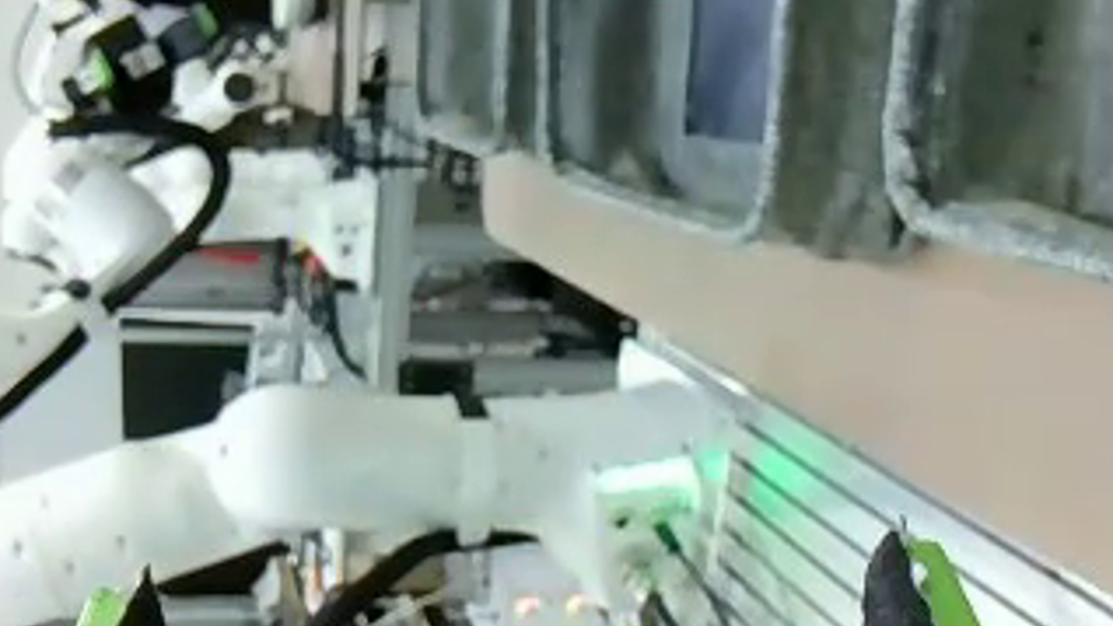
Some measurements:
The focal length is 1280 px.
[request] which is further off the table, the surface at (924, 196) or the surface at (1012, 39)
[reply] the surface at (924, 196)
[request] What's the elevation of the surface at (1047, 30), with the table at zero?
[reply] roughly 1.9cm
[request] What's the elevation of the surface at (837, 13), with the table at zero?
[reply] roughly 5.4cm
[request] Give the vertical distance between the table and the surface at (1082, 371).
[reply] roughly 0.0cm
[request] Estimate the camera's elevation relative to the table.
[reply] roughly 28.9cm
